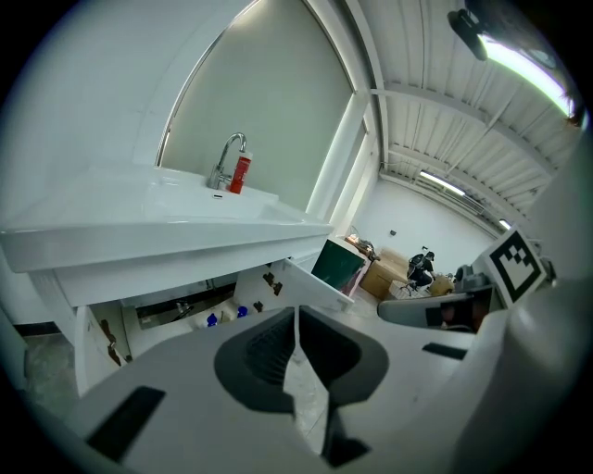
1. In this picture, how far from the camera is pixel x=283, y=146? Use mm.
It's about 1006 mm away.
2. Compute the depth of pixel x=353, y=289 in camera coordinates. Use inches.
It's 54.6 in away.
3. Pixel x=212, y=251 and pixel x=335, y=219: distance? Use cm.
They're about 282.7 cm apart.
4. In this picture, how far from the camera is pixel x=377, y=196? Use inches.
Somewhere near 156.4 in.
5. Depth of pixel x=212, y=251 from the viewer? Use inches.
Looks like 9.3 in.
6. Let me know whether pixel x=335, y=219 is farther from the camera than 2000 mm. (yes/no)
yes
